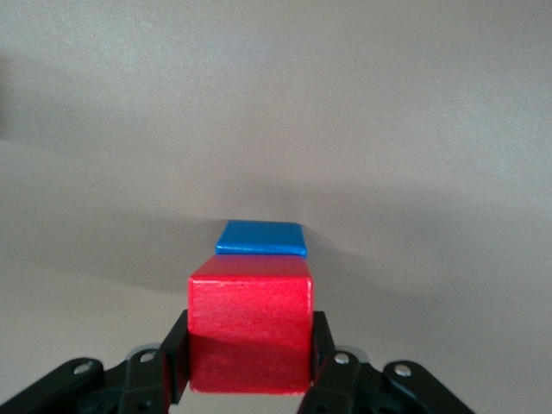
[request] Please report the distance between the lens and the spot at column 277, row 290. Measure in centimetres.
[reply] 13.9 cm.
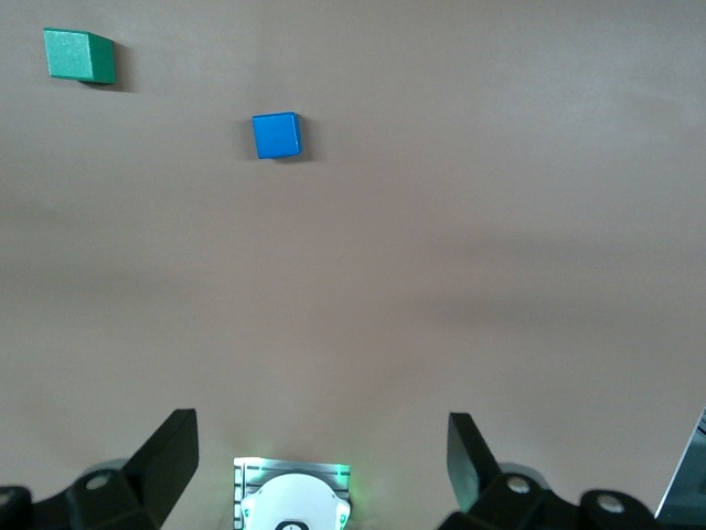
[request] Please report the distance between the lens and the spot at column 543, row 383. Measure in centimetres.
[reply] 68.1 cm.
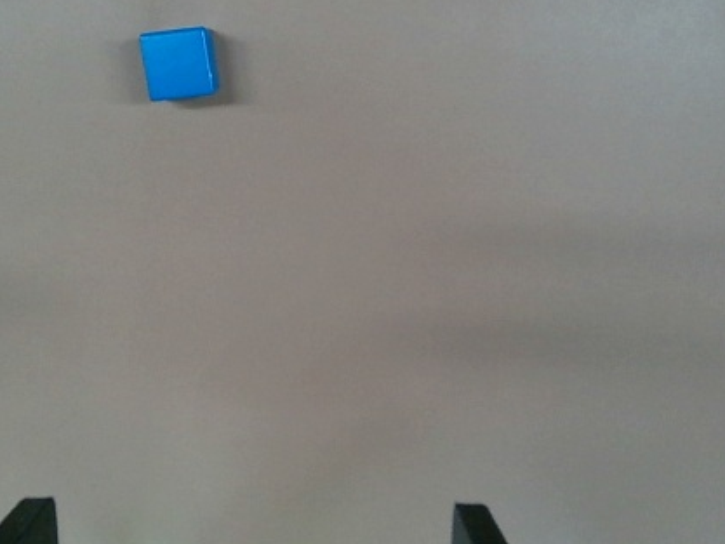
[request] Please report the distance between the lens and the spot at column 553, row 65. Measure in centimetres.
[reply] 57.4 cm.
